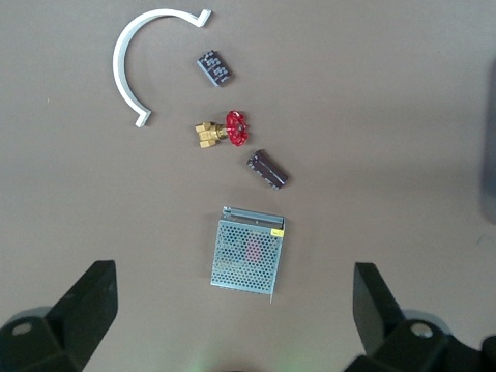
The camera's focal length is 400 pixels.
> how much do i slide the jaws over and up or down so they're lined up on the red handwheel at (234, 122)
Left 26 millimetres and up 41 millimetres.
> Determine if the end effector, advanced 800 millimetres along its pointing direction, would still be short of the red handwheel at (234, 122). Reply YES or NO.
NO.
